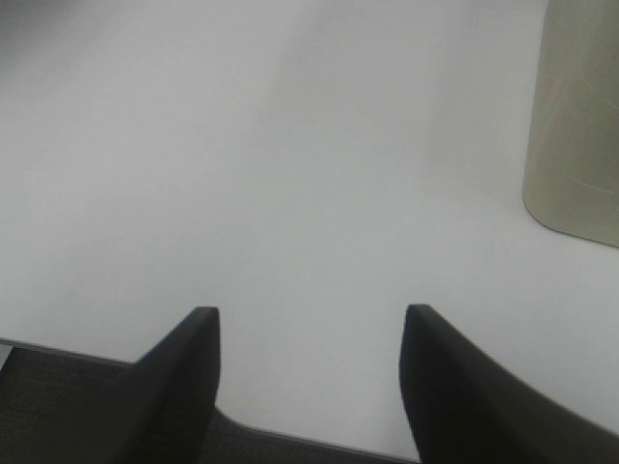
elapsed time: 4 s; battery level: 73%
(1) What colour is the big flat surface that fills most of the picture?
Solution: Pale grey or white
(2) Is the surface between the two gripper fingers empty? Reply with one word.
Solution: Yes
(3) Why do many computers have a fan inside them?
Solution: A fan moves air through the computer to carry heat away from parts such as the processor.
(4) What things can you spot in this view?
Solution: I can see a pale flat surface, part of a beige rounded object at the right edge, two dark gripper fingers at the bottom, and a dark area beyond the surface's edge.
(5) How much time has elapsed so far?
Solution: So far, 4 seconds have elapsed.
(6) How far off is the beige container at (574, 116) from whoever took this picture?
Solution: 0.301 m from the camera.
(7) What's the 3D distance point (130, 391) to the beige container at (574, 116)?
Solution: 0.308 m
